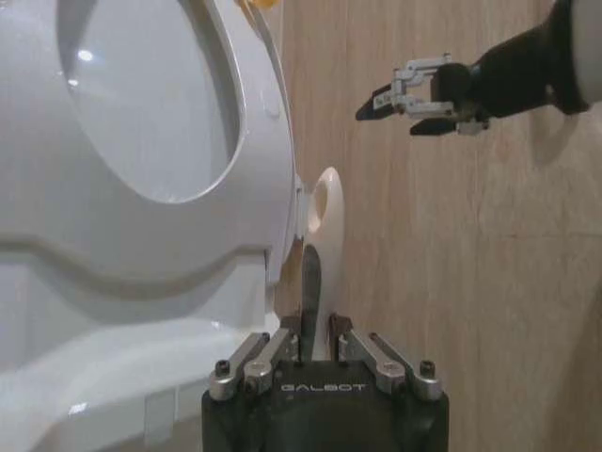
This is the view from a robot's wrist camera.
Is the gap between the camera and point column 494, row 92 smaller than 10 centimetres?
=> Nope.
